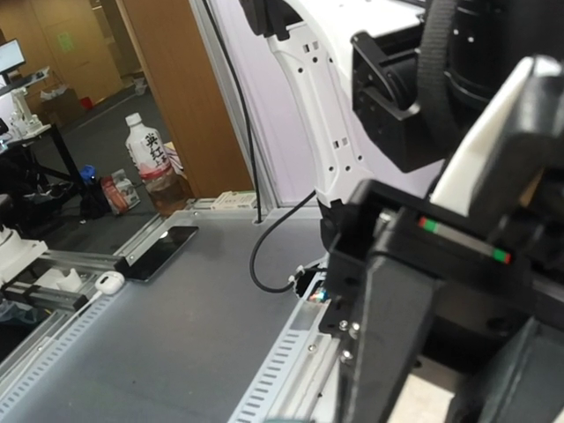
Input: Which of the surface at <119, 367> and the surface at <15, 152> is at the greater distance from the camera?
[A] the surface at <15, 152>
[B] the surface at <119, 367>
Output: A
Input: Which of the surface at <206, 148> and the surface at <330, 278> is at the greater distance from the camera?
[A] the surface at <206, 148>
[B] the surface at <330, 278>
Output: A
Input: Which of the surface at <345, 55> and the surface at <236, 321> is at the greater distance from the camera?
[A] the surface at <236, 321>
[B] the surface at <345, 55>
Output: A
